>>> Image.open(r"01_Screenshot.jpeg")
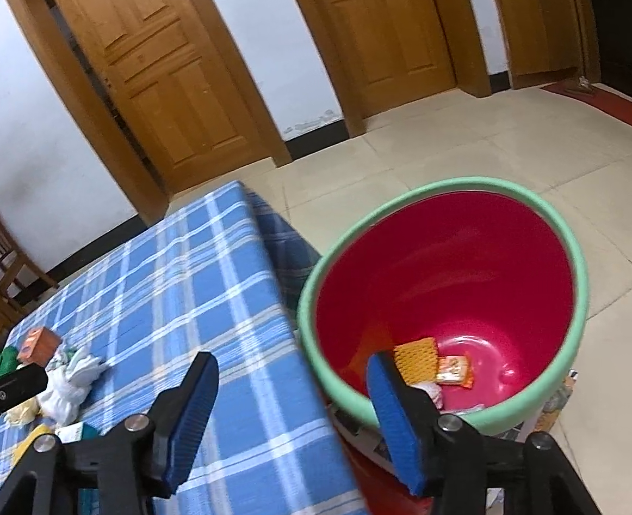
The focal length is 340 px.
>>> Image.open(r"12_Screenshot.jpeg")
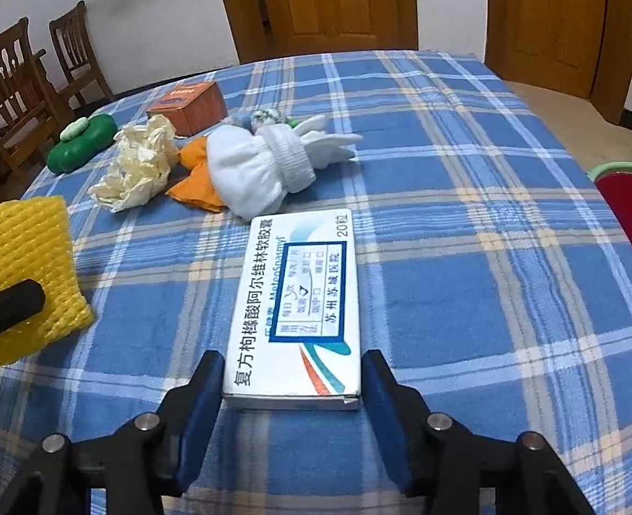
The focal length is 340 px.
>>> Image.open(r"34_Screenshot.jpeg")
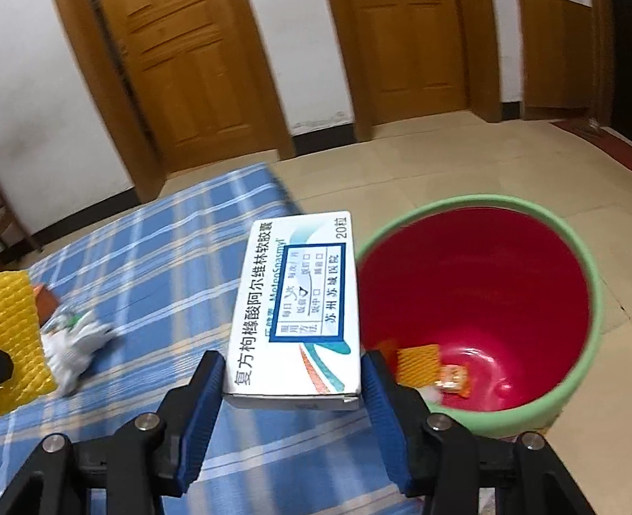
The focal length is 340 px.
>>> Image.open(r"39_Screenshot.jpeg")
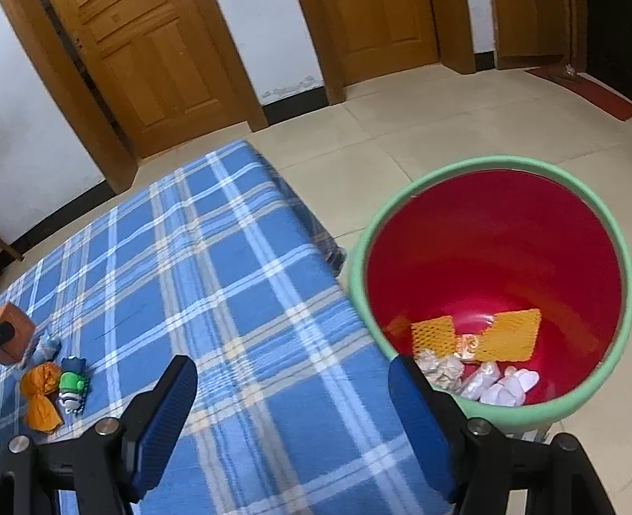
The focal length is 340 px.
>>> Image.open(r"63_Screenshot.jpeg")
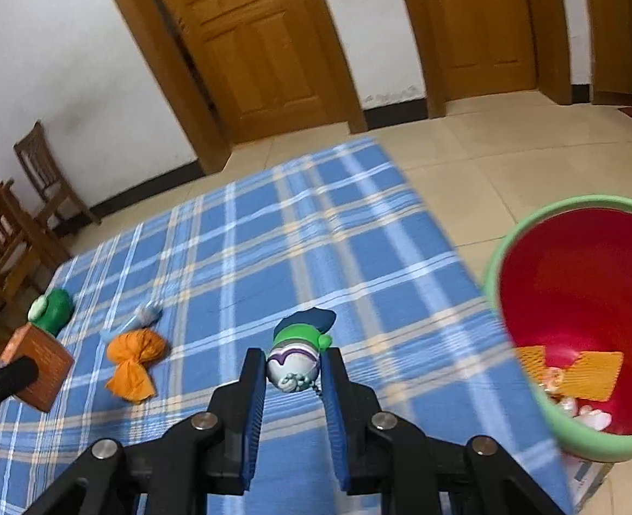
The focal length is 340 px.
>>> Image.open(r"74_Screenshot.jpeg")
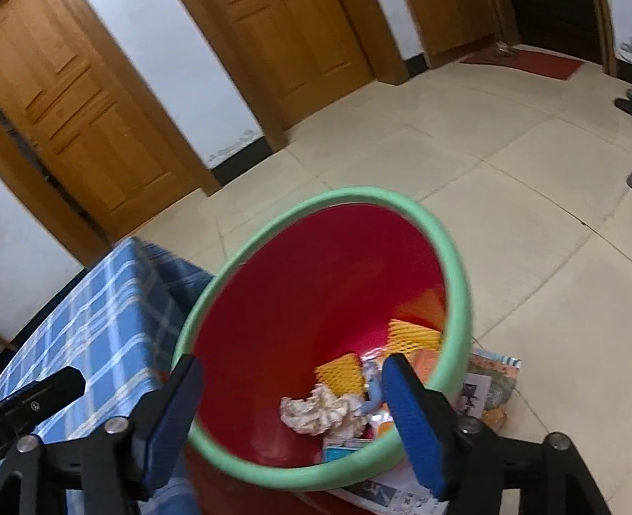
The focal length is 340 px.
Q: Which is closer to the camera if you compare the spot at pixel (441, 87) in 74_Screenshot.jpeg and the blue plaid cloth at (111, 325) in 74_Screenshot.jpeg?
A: Between the blue plaid cloth at (111, 325) in 74_Screenshot.jpeg and the spot at pixel (441, 87) in 74_Screenshot.jpeg, the nearer to the camera turns out to be the blue plaid cloth at (111, 325) in 74_Screenshot.jpeg.
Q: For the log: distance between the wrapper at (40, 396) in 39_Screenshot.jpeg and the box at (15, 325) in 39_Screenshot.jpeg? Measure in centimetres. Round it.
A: The wrapper at (40, 396) in 39_Screenshot.jpeg and the box at (15, 325) in 39_Screenshot.jpeg are 8 centimetres apart.
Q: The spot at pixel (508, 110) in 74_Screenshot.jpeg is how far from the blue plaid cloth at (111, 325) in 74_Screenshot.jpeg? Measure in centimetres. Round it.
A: The distance separating the blue plaid cloth at (111, 325) in 74_Screenshot.jpeg and the spot at pixel (508, 110) in 74_Screenshot.jpeg is roughly 163 centimetres.
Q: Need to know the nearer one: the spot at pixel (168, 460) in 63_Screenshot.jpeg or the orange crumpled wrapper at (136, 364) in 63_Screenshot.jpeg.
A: Between the spot at pixel (168, 460) in 63_Screenshot.jpeg and the orange crumpled wrapper at (136, 364) in 63_Screenshot.jpeg, the lens is nearest to the spot at pixel (168, 460) in 63_Screenshot.jpeg.
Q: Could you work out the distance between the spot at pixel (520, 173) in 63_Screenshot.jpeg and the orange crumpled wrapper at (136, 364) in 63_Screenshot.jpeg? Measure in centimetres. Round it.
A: As the crow flies, the spot at pixel (520, 173) in 63_Screenshot.jpeg to the orange crumpled wrapper at (136, 364) in 63_Screenshot.jpeg is 138 centimetres.
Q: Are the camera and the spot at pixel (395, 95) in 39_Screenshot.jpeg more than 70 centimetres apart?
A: yes
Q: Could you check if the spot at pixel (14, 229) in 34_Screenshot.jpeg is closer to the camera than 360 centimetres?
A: yes
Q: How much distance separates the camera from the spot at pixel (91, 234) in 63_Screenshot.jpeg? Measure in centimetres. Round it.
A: By my estimate, the spot at pixel (91, 234) in 63_Screenshot.jpeg is 201 centimetres from the camera.
